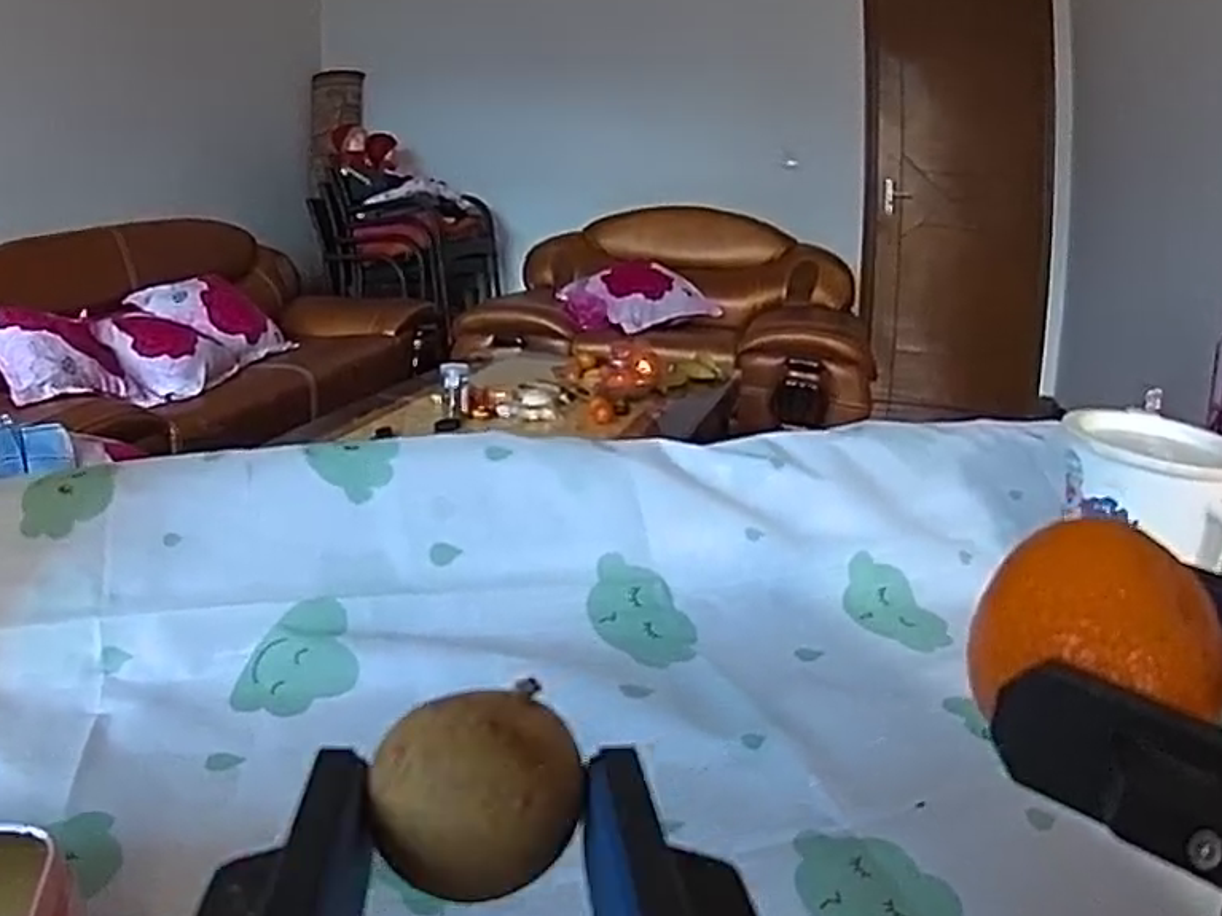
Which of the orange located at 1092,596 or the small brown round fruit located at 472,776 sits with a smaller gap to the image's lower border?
the small brown round fruit

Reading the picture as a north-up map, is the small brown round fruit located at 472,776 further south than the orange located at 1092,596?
yes

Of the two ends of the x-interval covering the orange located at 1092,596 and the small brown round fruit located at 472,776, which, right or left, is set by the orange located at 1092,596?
right

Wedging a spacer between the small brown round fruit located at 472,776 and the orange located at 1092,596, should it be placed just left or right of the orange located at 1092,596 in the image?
left

